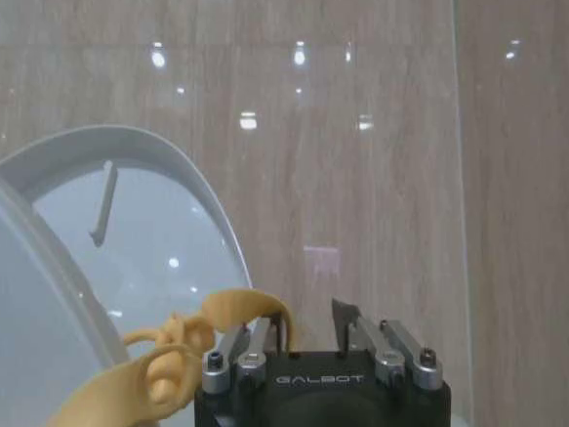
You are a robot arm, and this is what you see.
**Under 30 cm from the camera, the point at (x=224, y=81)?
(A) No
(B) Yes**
A

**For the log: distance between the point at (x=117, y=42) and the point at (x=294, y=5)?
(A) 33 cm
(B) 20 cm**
A

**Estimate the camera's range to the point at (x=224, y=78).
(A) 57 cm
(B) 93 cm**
A

